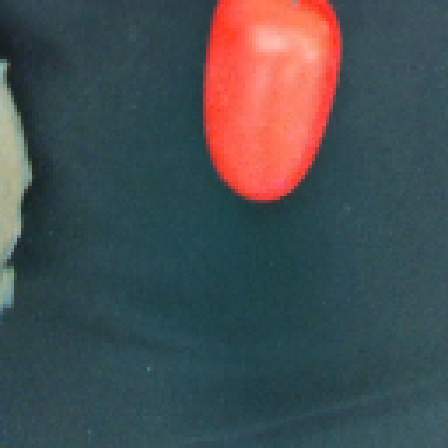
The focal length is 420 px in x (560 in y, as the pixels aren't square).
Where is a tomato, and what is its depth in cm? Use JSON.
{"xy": [271, 96], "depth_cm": 14.5}
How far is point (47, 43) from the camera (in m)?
0.176
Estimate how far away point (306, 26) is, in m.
0.141
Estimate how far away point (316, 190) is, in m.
0.200
